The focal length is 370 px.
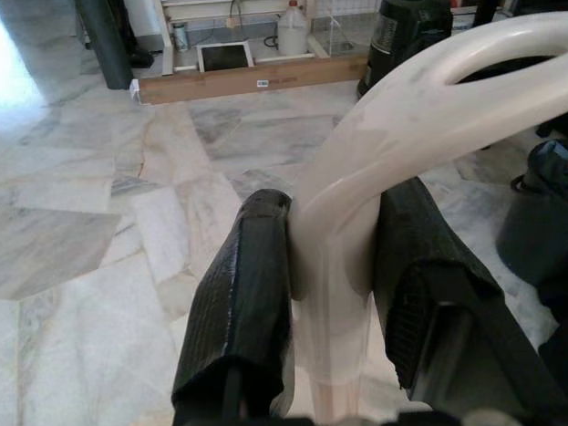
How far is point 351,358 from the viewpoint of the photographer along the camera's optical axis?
112mm

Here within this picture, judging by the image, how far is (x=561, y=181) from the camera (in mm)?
789

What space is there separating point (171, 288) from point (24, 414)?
353 mm

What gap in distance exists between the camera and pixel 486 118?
0.092 m

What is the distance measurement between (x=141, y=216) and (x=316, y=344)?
106.5 cm

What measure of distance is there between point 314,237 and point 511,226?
1003 mm

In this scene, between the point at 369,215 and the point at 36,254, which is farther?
the point at 36,254

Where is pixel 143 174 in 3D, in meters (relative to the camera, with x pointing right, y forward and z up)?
(-0.462, 1.212, 0.127)

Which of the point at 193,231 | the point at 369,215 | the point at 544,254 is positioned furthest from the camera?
the point at 193,231

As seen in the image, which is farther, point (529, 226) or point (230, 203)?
point (230, 203)

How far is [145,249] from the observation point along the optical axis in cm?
99.2

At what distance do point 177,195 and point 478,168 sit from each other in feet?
3.195

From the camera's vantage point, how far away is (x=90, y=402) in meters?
0.732

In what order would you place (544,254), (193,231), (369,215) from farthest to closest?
(193,231), (544,254), (369,215)

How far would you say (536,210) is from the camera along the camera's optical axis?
2.688 feet

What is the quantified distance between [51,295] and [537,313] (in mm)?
1149

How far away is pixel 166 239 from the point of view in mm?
1013

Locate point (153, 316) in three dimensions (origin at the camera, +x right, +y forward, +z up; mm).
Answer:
(-300, 853, -238)

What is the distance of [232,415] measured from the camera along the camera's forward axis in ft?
0.286

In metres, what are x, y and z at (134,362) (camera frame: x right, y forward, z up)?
(-0.315, 0.782, -0.314)

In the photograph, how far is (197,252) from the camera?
0.980 m

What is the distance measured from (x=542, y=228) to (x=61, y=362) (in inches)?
42.68
